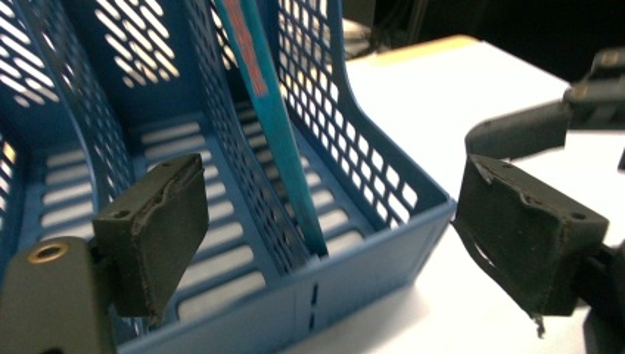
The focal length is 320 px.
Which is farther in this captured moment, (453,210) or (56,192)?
(56,192)

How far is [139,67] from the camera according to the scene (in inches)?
11.40

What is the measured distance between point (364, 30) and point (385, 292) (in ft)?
6.809

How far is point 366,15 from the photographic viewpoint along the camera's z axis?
1947 mm

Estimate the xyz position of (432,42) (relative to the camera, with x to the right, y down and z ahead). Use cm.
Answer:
(61.4, -69.2, 163.0)

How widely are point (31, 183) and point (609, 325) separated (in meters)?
0.364

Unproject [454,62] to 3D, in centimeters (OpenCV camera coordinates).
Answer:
(21.4, -17.2, 47.9)

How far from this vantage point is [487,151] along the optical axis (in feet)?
0.462

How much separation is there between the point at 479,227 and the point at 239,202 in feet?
0.687

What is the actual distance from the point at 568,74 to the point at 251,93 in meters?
1.432

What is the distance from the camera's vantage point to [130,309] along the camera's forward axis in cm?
7.4

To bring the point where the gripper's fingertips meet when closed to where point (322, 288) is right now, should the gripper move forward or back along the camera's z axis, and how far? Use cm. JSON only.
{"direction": "forward", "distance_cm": 4.0}

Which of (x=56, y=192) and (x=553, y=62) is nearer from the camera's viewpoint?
(x=56, y=192)

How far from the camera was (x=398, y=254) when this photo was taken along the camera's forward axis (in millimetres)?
170

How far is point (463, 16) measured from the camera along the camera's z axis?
143.2cm

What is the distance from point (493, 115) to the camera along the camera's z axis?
380 mm

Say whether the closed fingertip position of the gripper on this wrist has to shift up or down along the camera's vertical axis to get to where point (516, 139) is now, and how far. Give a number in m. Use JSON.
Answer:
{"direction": "up", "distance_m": 0.024}

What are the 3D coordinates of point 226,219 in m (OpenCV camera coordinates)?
(-0.069, 0.033, 0.256)

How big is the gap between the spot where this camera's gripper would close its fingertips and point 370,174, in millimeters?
123

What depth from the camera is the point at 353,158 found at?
0.252m

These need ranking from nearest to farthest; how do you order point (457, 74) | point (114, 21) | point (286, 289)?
point (286, 289) → point (114, 21) → point (457, 74)

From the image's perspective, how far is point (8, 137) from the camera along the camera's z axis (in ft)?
0.876

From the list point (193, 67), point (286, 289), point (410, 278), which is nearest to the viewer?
point (286, 289)

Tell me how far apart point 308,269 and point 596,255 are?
0.096 m

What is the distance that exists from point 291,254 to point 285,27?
8.58 inches

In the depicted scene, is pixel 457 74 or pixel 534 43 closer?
pixel 457 74

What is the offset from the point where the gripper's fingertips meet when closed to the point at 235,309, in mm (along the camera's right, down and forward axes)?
(-40, 44, 11)
